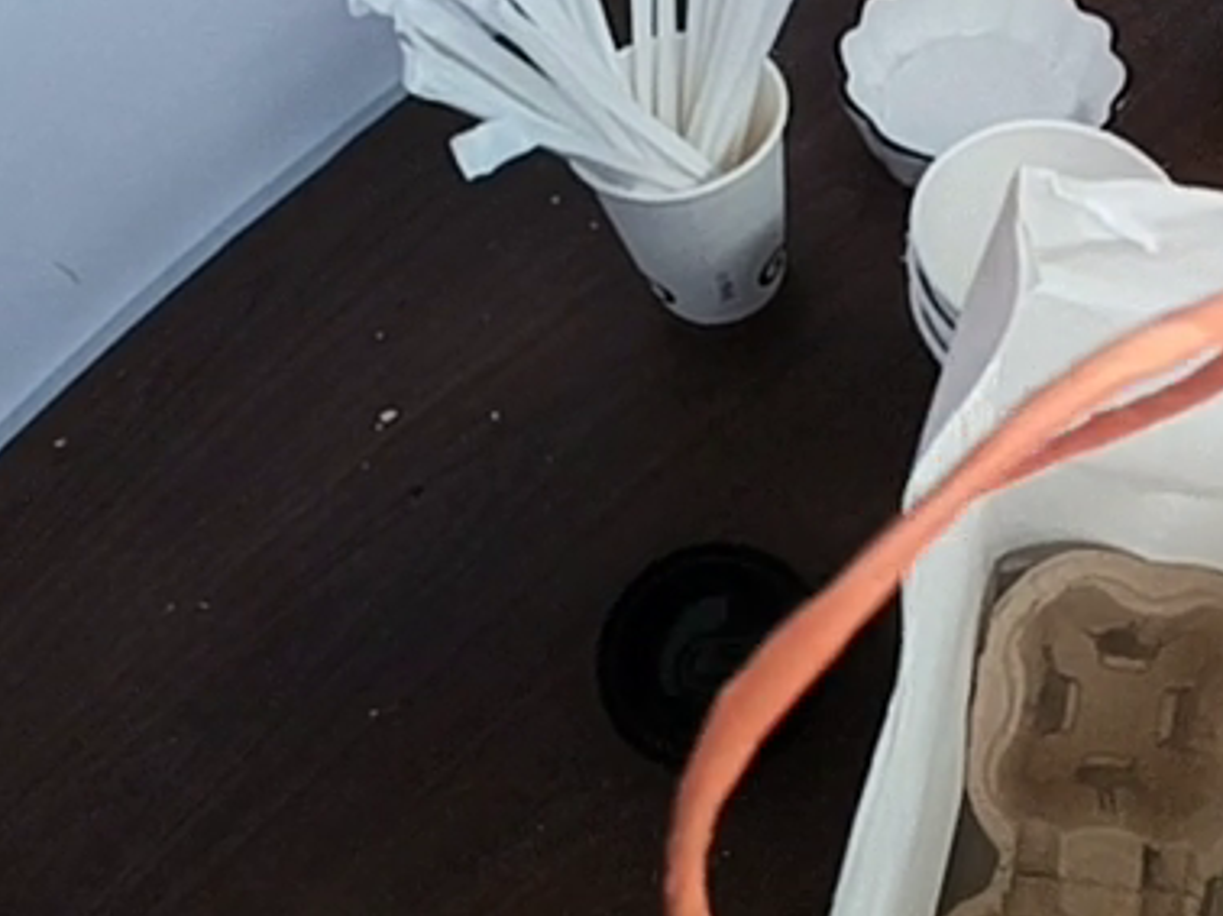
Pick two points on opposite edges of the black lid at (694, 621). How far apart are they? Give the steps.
Real size ≈ 8.5 cm
Edges: (617, 726), (750, 547)
Apparent size = √((750 - 617)² + (726 - 547)²) = 223 px
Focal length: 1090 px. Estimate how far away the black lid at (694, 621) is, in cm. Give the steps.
Distance from the camera = focal length · real size / apparent size = 1090 · 8.5 / 223 = 41.5 cm
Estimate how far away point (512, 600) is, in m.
0.452
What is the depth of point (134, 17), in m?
0.480
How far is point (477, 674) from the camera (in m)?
0.441
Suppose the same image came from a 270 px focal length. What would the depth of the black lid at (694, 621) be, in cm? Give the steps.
Distance from the camera = focal length · real size / apparent size = 270 · 8.5 / 223 = 10.3 cm
